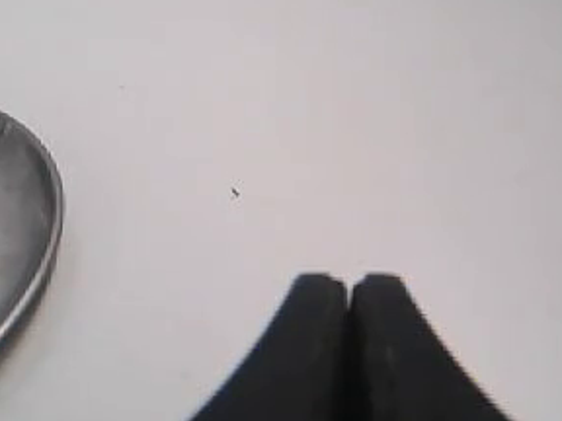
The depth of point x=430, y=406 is 8.5 cm.
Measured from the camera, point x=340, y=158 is 44.3 cm away.
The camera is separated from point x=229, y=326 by 36.5 cm.
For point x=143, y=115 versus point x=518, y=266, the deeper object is point x=143, y=115.
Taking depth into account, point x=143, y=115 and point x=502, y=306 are 21.1 cm apart.
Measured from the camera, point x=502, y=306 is 36.3 cm away.
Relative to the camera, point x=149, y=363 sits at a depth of 35.2 cm.
